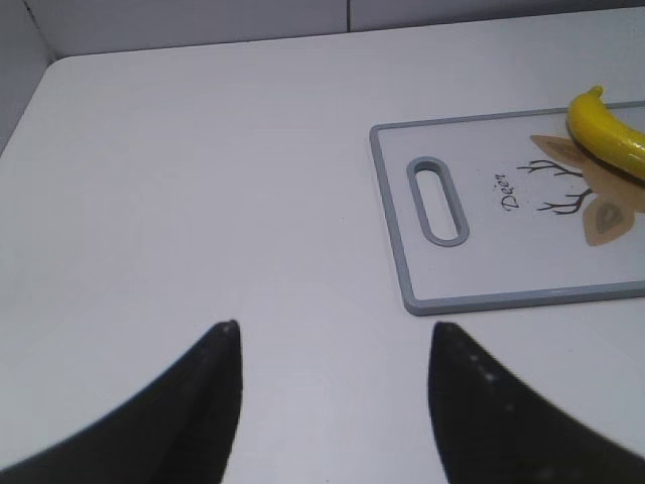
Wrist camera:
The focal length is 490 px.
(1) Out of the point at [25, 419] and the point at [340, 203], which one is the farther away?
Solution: The point at [340, 203].
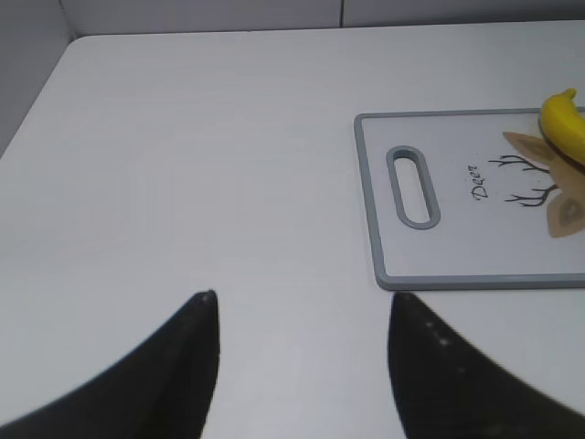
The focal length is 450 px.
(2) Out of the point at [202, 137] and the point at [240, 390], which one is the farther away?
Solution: The point at [202, 137].
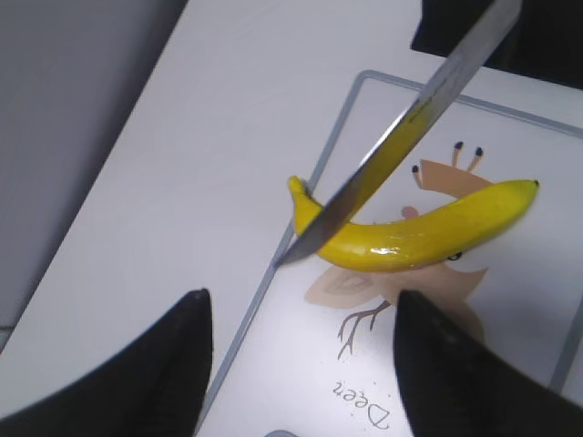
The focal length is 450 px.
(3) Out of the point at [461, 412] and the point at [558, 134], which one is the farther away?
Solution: The point at [558, 134].
